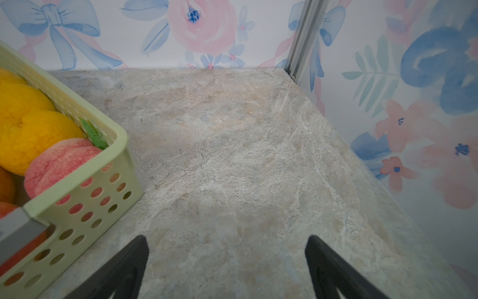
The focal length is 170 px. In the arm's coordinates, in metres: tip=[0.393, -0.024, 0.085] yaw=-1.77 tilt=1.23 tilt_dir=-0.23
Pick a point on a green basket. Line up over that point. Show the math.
Green basket: pixel (110, 168)
Where the gripper would land: (222, 274)
Offset right in the image ~ -0.092 m
Offset up in the image ~ 0.050 m
Image right, in the arm's axes = (cos(yaw), sin(yaw)) = (cos(-1.77), sin(-1.77)) = (-0.198, -0.980)
Image up, in the arm's axes = (-sin(yaw), cos(yaw)) = (0.980, -0.198)
Move = offset right * image right + offset up * image up = -0.092 * (-0.198, -0.980) + 0.050 * (0.980, -0.198) = (0.067, 0.080) m
Goal = tip + move = (0.393, -0.024) + (0.067, 0.080) = (0.460, 0.056) m
Length of the move = sqrt(0.067**2 + 0.080**2) = 0.104 m
Lined up already (within 0.02 m)? 0.104 >= 0.02, so no
